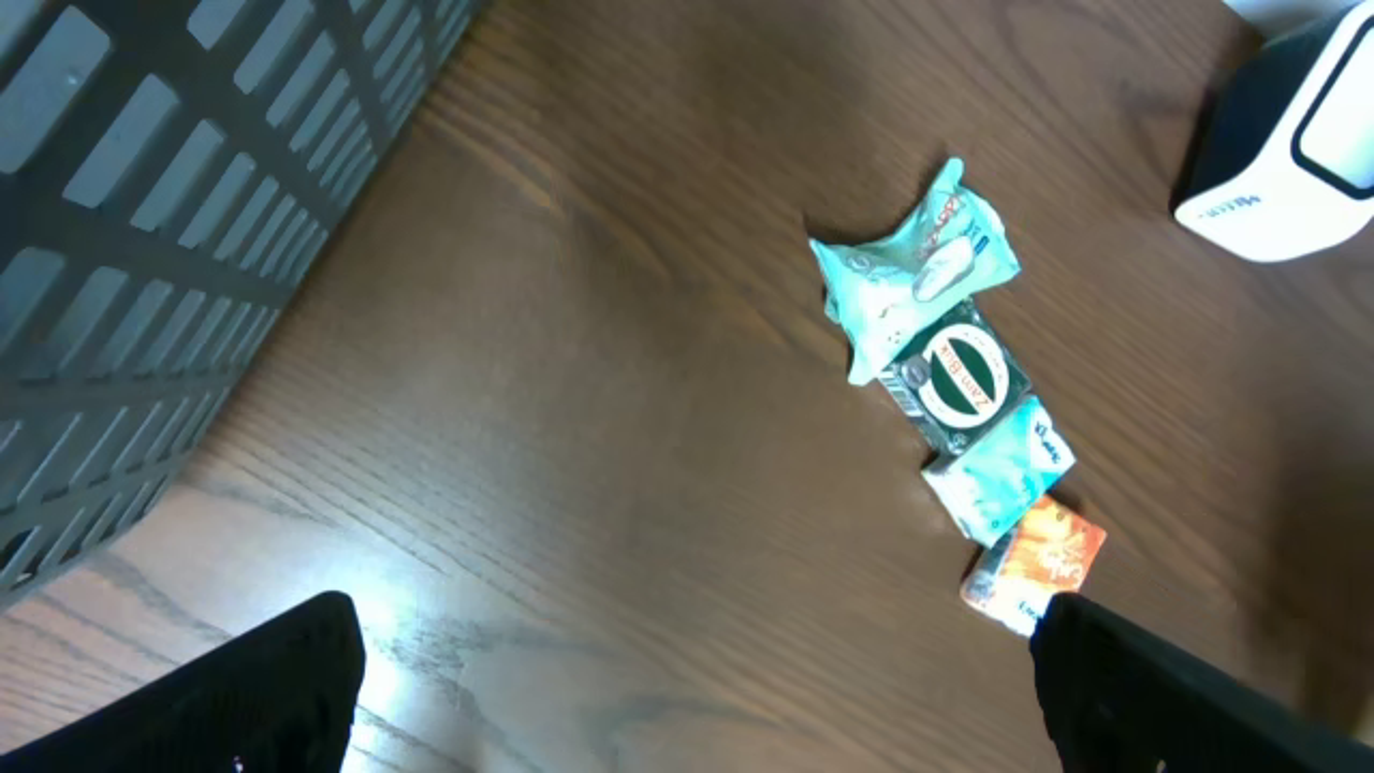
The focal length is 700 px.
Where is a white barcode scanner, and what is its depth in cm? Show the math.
Pixel: (1276, 200)
Edge pixels: (1274, 41), (1274, 260)
Apparent size = 260 - 41 = 219 px
Real size: about 13.0 cm
Depth = focal length * real size / apparent size = 700 * 13.0 / 219 = 41.6 cm
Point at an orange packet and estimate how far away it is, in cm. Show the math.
Pixel: (1038, 561)
Edge pixels: (986, 613), (1084, 519)
Apparent size = sqrt((1084 - 986)^2 + (613 - 519)^2) = 136 px
Real size: about 7.6 cm
Depth = focal length * real size / apparent size = 700 * 7.6 / 136 = 39.1 cm
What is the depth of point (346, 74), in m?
0.226
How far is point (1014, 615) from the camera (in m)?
0.386
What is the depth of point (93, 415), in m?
0.194
